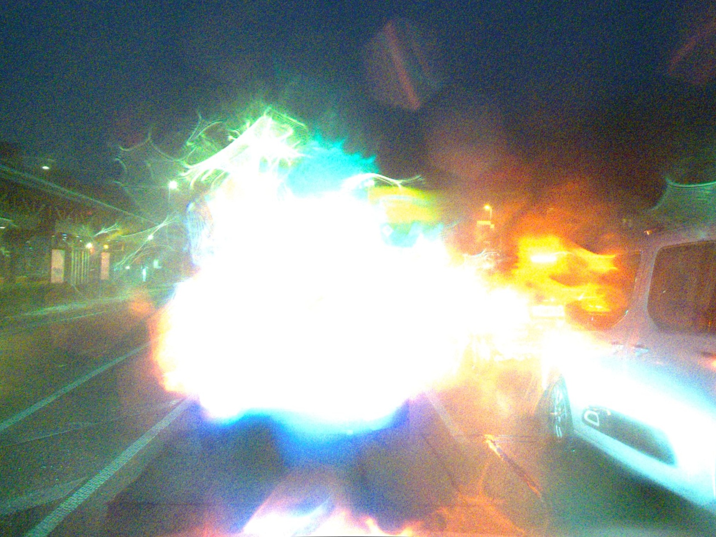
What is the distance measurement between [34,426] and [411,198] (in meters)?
44.2

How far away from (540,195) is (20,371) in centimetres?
3200

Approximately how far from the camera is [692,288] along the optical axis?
14.4ft

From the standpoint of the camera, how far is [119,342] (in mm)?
14817

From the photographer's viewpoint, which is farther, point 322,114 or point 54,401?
point 54,401

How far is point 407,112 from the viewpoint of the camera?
49.1 meters

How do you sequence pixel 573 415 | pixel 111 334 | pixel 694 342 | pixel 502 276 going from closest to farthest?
pixel 694 342 → pixel 573 415 → pixel 502 276 → pixel 111 334

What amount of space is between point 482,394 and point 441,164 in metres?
41.6

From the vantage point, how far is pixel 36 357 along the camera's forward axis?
39.3 feet

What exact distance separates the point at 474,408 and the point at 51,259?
88.2 feet

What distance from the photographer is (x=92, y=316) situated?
22.0 metres

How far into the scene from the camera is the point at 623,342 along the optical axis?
5.00m

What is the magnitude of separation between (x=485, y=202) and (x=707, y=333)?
4482 centimetres

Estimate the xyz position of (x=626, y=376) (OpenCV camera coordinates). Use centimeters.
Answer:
(180, 69, 488)

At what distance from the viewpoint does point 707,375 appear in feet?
12.7

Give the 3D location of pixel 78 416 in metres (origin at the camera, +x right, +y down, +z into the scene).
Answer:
(-2.82, 1.42, 7.24)

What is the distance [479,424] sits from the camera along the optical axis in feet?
23.2

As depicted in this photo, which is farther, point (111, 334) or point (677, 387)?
point (111, 334)

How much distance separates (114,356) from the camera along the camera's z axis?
475 inches

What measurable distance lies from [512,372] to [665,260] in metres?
5.32

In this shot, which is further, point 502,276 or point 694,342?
point 502,276

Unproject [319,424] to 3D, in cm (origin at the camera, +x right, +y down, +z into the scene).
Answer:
(-29, 112, 544)

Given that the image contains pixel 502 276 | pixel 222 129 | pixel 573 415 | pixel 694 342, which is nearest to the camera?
pixel 694 342
